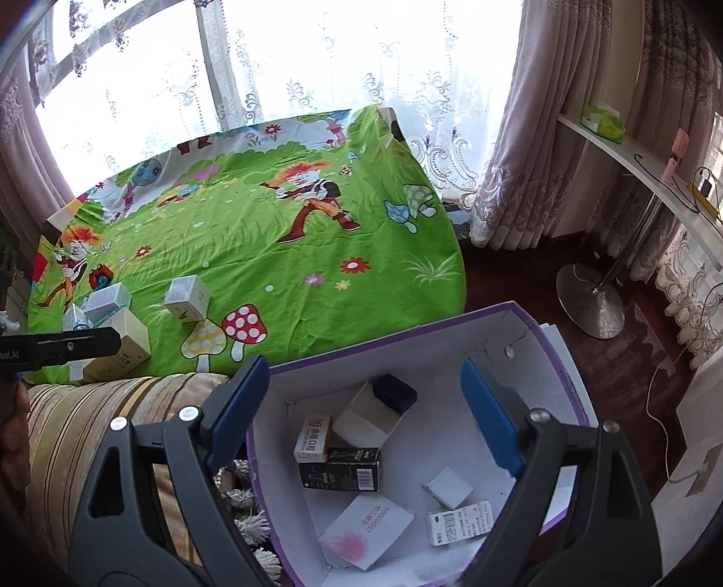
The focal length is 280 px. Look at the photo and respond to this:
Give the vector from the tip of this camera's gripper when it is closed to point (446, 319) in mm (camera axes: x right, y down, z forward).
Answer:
(80, 2, 142)

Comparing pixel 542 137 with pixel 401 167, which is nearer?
pixel 401 167

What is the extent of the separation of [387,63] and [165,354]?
0.832 meters

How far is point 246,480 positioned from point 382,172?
44.0 cm

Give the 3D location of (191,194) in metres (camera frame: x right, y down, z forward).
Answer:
(-0.386, -0.191, 0.507)

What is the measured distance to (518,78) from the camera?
57.8cm

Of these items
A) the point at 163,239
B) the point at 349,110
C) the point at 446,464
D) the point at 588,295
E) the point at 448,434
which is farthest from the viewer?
the point at 588,295

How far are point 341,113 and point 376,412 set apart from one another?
0.679m

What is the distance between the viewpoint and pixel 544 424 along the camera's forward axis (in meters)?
0.062

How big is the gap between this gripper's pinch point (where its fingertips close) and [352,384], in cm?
22.0

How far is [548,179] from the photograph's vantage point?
2.676 ft

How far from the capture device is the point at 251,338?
10.95 inches

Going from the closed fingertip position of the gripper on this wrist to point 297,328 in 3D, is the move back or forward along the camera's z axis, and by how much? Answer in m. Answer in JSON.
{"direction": "forward", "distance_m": 0.155}

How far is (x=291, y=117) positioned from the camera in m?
0.623

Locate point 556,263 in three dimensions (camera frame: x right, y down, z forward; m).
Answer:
(0.924, -0.081, 1.120)

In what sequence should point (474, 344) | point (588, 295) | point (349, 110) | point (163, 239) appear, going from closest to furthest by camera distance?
point (474, 344)
point (163, 239)
point (349, 110)
point (588, 295)

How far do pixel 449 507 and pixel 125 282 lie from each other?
56.2 centimetres

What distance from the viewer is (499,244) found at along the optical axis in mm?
1043

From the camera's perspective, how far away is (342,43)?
53.9 centimetres

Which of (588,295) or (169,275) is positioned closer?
(169,275)

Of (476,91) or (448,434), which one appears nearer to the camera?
(448,434)

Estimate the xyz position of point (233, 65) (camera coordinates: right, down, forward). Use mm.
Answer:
(-358, -583, 519)

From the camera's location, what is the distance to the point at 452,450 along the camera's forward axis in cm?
27.8

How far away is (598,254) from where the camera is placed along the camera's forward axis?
45.13 inches

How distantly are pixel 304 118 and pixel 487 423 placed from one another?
2.443ft

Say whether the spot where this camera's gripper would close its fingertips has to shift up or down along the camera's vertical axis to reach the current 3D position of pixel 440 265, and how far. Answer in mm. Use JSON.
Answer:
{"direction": "up", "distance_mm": 55}

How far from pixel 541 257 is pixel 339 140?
1086 mm
